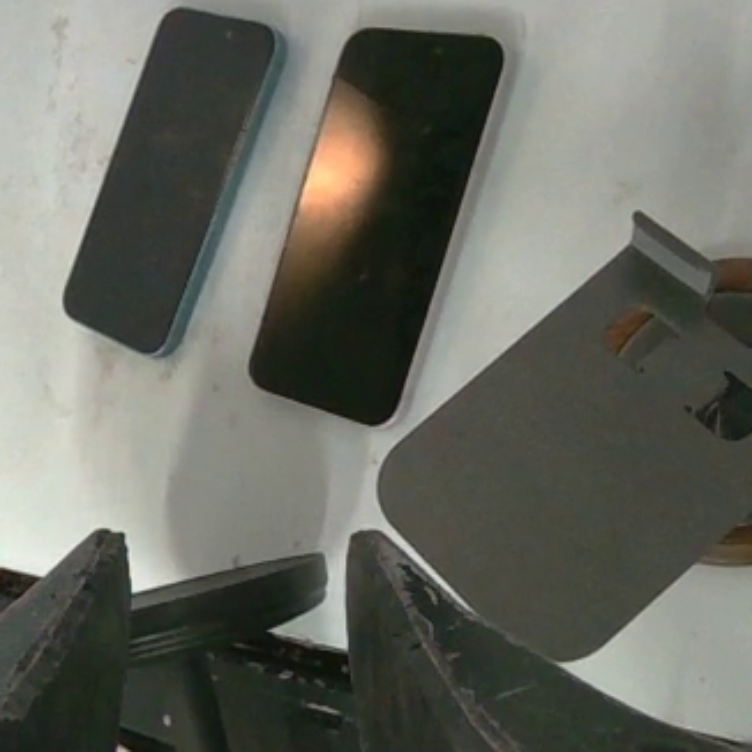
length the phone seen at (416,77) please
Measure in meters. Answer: 0.14 metres
